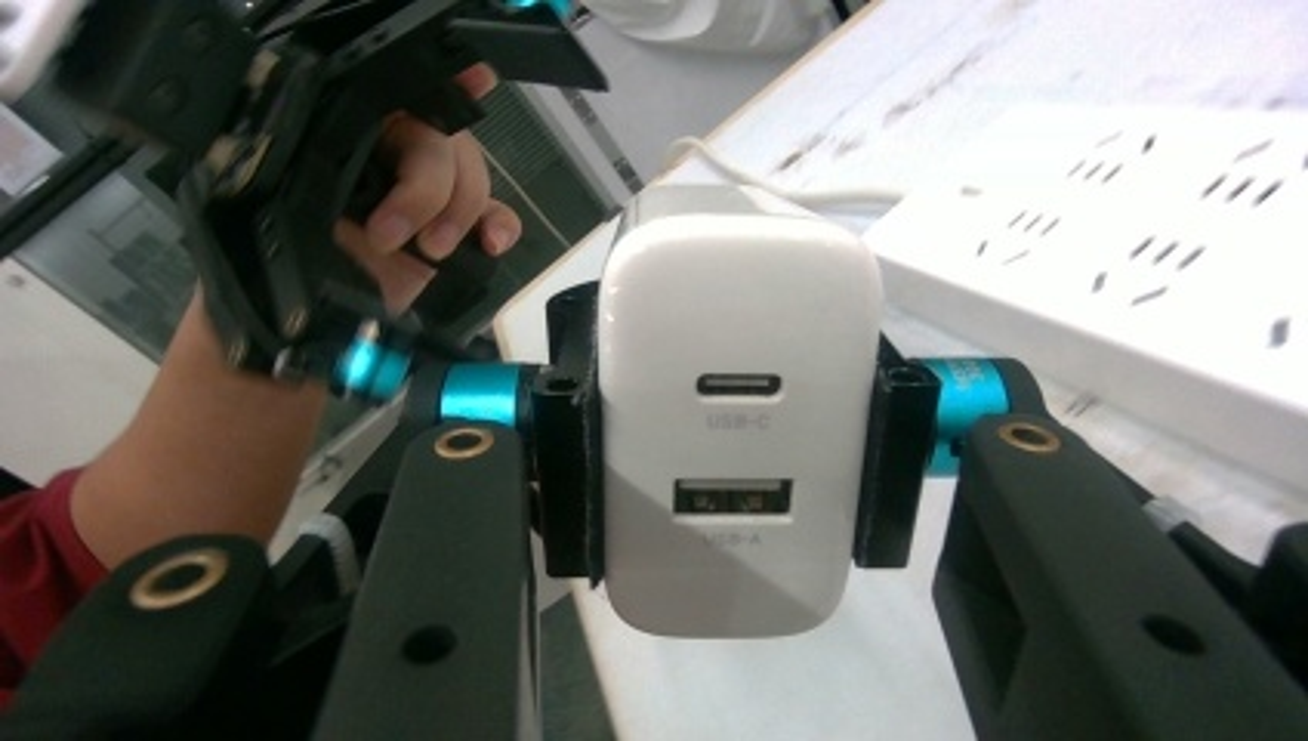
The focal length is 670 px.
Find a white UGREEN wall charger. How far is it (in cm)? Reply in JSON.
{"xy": [738, 331], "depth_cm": 7.3}
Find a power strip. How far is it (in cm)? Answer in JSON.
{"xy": [1102, 251], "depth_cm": 18.2}
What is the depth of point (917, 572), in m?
0.180
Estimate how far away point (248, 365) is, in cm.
17.4
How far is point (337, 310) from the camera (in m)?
0.168
